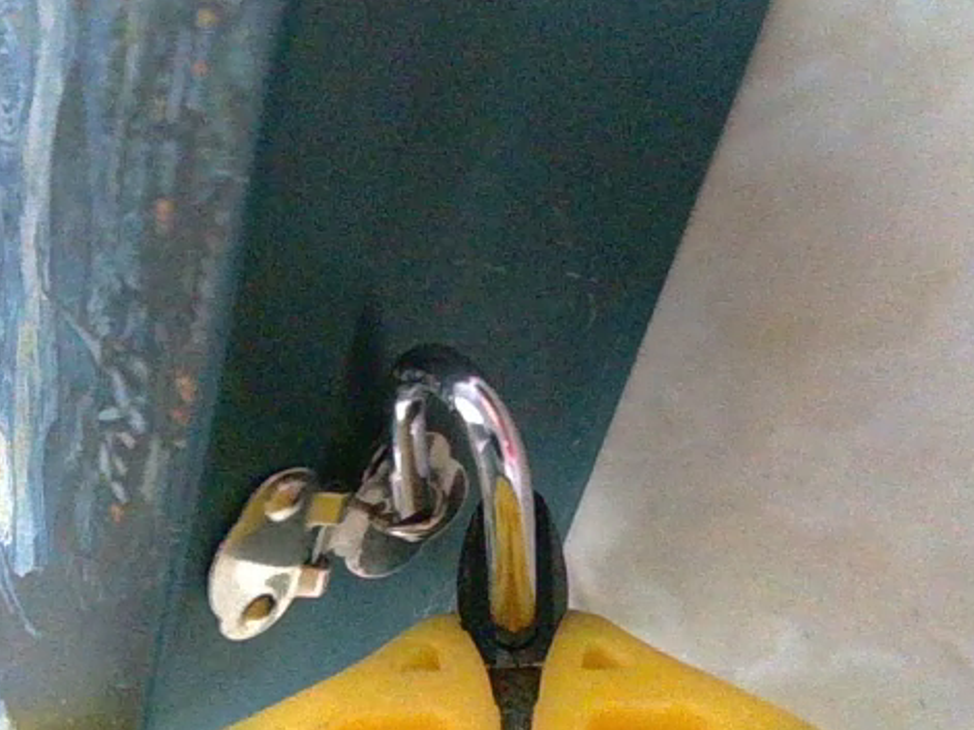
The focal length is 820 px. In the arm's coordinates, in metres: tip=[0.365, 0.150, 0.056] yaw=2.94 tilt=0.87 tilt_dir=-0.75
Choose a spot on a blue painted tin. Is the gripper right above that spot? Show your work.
Blue painted tin: at (147, 226)
Going straight down, the gripper lands at: (714, 576)
Error right in the picture ≈ -0.022 m
Error up in the picture ≈ 0.050 m
Picture right, in the arm's axes = (cos(yaw), sin(yaw)) = (cos(2.94), sin(2.94)) = (-0.980, 0.200)
Picture up, in the arm's axes = (-sin(yaw), cos(yaw)) = (-0.200, -0.980)
Move = error right × picture right + error up × picture up = -0.022 × (-0.980, 0.200) + 0.050 × (-0.200, -0.980) = (0.012, -0.053) m
Goal = tip + move = (0.365, 0.150) + (0.012, -0.053) = (0.377, 0.097) m
Distance to move = √(0.012² + (-0.053)²) = 0.054 m
Lined up (within 0.02 m)? 0.054 ≥ 0.02, so no
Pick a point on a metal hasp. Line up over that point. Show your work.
Metal hasp: at (280, 559)
Going straight down, the gripper lands at: (714, 576)
Error right in the picture ≈ -0.018 m
Error up in the picture ≈ 0.013 m
Picture right, in the arm's axes = (cos(yaw), sin(yaw)) = (cos(2.94), sin(2.94)) = (-0.980, 0.200)
Picture up, in the arm's axes = (-sin(yaw), cos(yaw)) = (-0.200, -0.980)
Move = error right × picture right + error up × picture up = -0.018 × (-0.980, 0.200) + 0.013 × (-0.200, -0.980) = (0.015, -0.016) m
Goal = tip + move = (0.365, 0.150) + (0.015, -0.016) = (0.380, 0.134) m
Distance to move = √(0.015² + (-0.016)²) = 0.022 m
Lined up before the move (within 0.02 m)? 0.022 ≥ 0.02, so no
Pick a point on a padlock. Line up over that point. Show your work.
Padlock: at (501, 476)
Going straight down, the gripper lands at: (714, 576)
Error right in the picture ≈ 0.005 m (as if seen from straight overhead; perspective puts the point's pixel left of the landing spot)
Error up in the picture ≈ 0.024 m
Picture right, in the arm's axes = (cos(yaw), sin(yaw)) = (cos(2.94), sin(2.94)) = (-0.980, 0.200)
Picture up, in the arm's axes = (-sin(yaw), cos(yaw)) = (-0.200, -0.980)
Move = error right × picture right + error up × picture up = 0.005 × (-0.980, 0.200) + 0.024 × (-0.200, -0.980) = (-0.010, -0.023) m
Goal = tip + move = (0.365, 0.150) + (-0.010, -0.023) = (0.355, 0.127) m
Distance to move = √((-0.010)² + (-0.023)²) = 0.025 m
Lined up before the move (within 0.02 m)? 0.025 ≥ 0.02, so no
